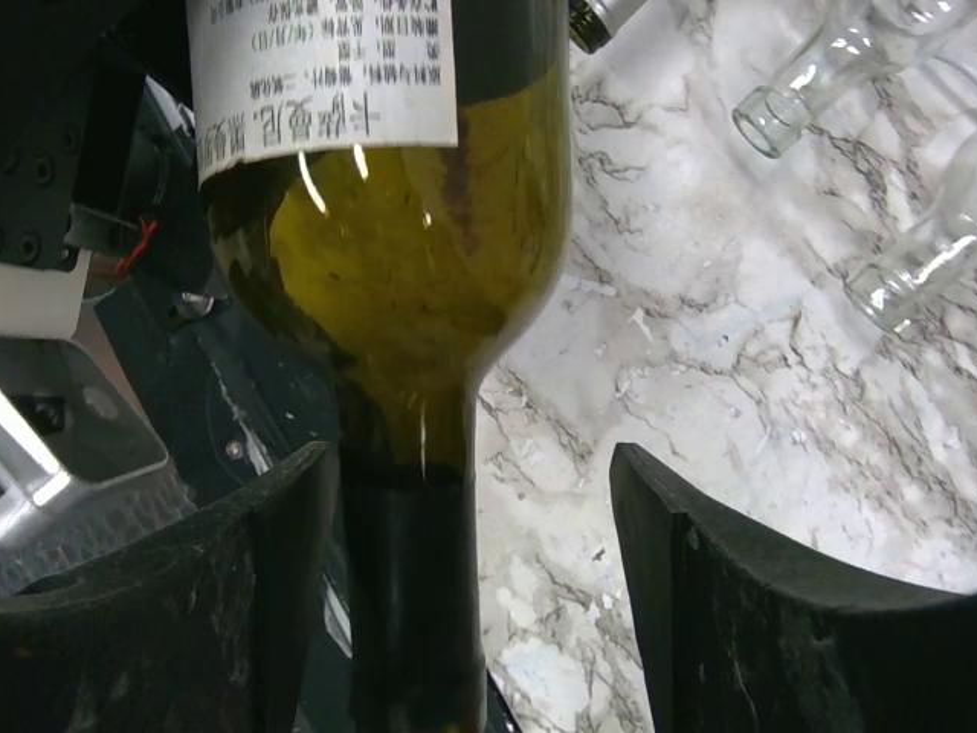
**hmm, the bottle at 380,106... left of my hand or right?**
Left, as far as I can tell.

